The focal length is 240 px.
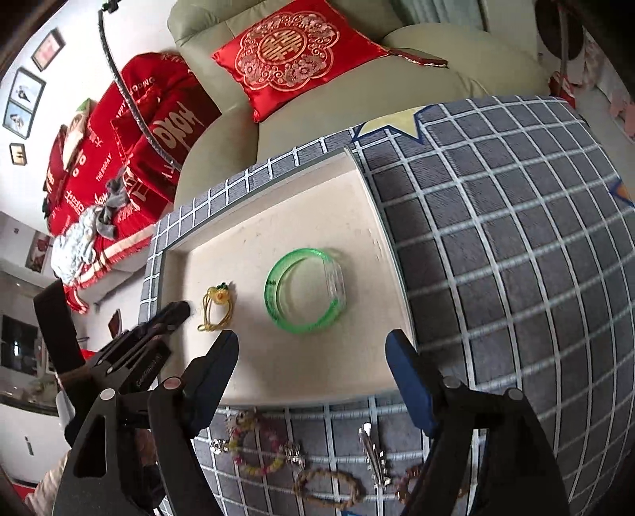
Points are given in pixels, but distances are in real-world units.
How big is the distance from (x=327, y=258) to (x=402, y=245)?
0.212ft

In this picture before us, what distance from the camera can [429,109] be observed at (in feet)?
0.701

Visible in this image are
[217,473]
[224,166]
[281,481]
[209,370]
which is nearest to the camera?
[209,370]

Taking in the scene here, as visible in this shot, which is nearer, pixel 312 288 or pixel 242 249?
pixel 312 288

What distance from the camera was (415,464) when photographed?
0.132 metres

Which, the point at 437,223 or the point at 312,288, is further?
the point at 312,288

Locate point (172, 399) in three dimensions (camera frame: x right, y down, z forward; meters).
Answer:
(-0.045, 0.042, 0.063)

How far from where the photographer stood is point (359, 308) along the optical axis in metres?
0.192

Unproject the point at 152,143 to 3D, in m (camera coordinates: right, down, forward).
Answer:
(-0.454, -0.368, 0.520)

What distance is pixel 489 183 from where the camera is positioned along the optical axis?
167 mm

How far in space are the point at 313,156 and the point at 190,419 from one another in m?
0.287

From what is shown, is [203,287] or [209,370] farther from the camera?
[203,287]

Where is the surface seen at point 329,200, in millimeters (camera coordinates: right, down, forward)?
(18, -71, 237)

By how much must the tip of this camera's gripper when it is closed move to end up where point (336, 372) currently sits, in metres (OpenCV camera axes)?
(0.019, 0.044, 0.055)

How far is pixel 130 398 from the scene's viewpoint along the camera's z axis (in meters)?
0.064

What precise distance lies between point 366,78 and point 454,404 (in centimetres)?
58.3

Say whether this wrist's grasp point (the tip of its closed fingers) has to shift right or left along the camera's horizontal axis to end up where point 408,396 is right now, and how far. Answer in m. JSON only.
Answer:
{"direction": "right", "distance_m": 0.036}

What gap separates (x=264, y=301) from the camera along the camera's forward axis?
0.235 meters

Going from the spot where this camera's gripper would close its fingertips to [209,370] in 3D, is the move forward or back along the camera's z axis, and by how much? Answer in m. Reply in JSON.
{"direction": "back", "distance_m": 0.048}

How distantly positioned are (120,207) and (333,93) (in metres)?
1.108

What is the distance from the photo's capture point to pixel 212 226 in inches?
11.24

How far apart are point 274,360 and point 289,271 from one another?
0.084 meters

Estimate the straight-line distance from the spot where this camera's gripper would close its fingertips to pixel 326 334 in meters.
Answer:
0.071

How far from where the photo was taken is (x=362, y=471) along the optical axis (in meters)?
0.148

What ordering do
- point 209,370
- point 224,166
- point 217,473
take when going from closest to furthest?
1. point 209,370
2. point 217,473
3. point 224,166

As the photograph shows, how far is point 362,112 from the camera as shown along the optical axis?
0.377 metres

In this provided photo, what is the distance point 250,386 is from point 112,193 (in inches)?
49.09
